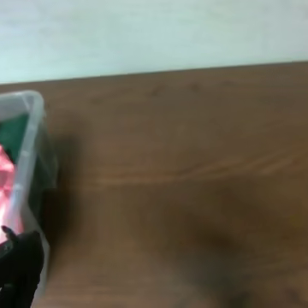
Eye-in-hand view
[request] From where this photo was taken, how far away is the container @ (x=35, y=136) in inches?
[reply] 14.1
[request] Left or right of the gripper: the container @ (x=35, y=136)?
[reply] left
